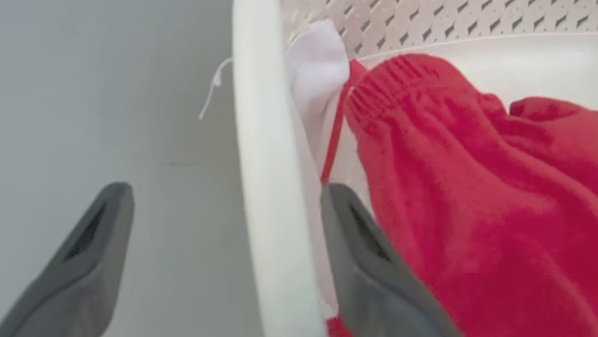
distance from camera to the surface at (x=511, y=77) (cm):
25.8
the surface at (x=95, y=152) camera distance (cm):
23.9
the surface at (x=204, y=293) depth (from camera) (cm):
23.7
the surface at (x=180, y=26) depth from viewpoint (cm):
26.1
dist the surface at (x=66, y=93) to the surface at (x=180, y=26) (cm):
7.4
